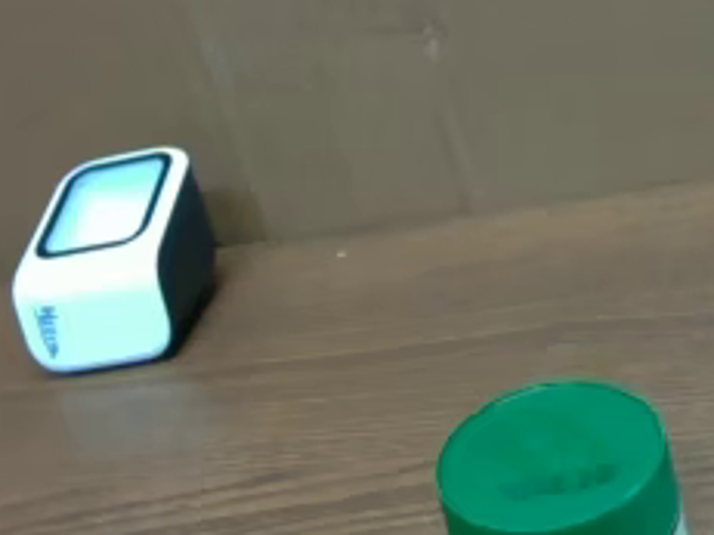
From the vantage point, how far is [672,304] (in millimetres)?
480

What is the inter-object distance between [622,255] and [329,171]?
221mm

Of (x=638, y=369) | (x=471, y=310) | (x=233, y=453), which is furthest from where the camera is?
(x=471, y=310)

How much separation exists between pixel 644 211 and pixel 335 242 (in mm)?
206

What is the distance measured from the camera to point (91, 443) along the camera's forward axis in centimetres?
52.8

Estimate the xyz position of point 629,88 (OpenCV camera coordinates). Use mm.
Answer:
(165, -108, 587)

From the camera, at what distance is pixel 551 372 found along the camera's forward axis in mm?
459

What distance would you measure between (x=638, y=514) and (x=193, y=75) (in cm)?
49.7

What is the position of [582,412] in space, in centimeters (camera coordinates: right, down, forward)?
(6.6, 4.2, 28.5)

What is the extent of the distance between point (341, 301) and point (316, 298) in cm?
2.1

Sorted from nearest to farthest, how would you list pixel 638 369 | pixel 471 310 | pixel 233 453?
pixel 638 369 → pixel 233 453 → pixel 471 310

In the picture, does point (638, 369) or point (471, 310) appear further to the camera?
point (471, 310)

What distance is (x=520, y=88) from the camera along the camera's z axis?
608mm

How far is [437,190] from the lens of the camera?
2.163 ft

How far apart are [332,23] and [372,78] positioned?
0.042 metres

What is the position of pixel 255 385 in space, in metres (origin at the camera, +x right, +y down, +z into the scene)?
(-0.050, 0.061, 0.534)

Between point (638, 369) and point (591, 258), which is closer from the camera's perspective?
point (638, 369)

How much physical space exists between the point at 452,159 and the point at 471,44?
0.255 feet

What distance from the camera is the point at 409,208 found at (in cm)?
67.2

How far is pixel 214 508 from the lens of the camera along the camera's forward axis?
44.5 cm

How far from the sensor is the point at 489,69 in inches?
23.96

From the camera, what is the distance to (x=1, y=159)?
0.759 metres
